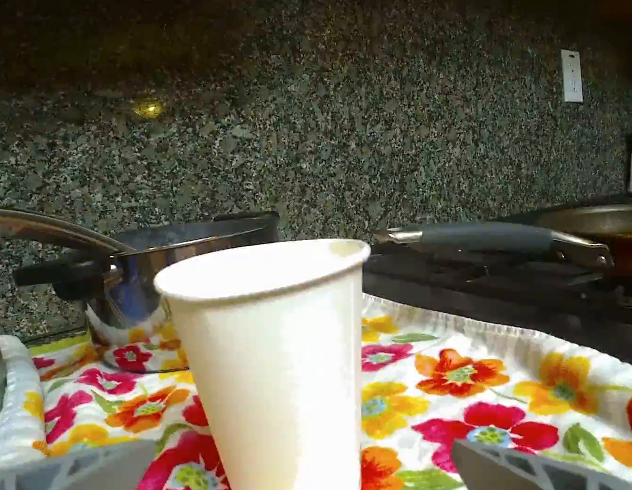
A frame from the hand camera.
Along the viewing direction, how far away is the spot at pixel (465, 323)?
353 millimeters

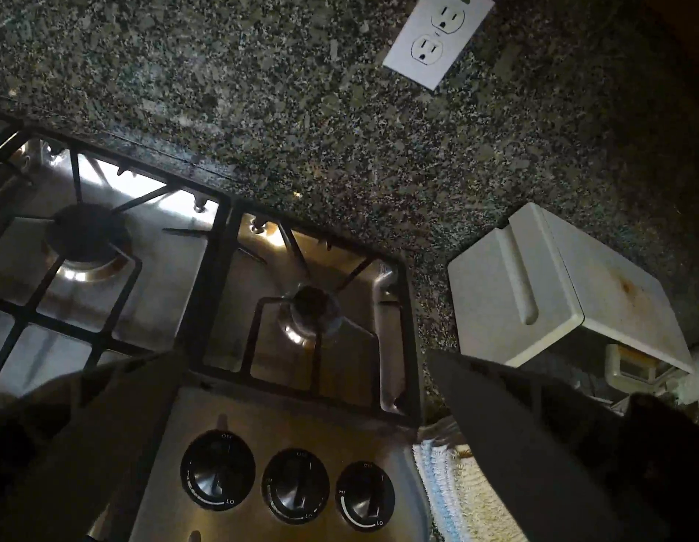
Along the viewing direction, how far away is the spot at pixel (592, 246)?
521 millimeters

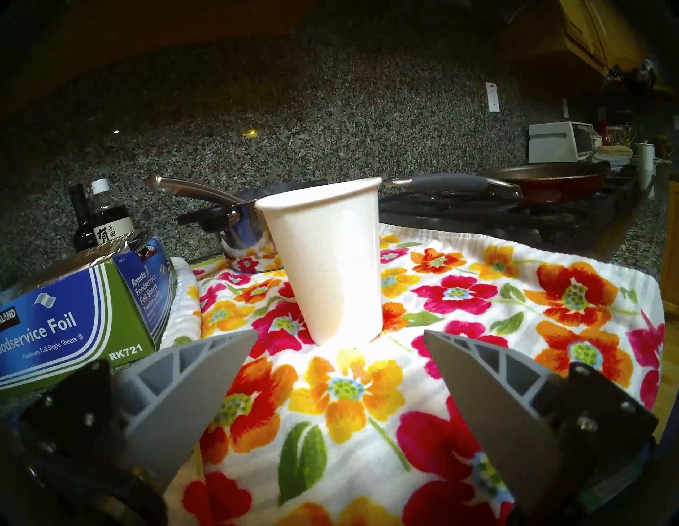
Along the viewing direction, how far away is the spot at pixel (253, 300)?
288 millimeters

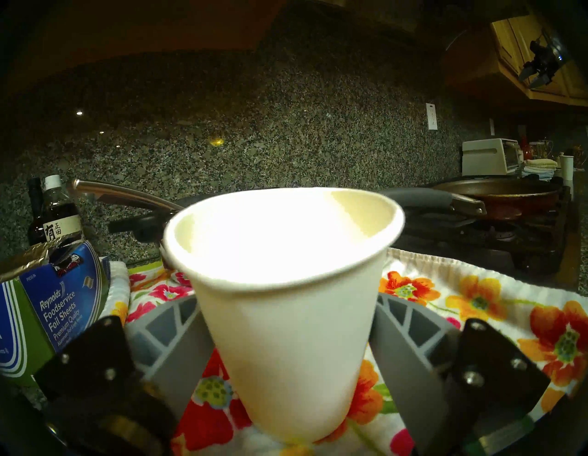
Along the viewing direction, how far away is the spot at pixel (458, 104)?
967 millimeters

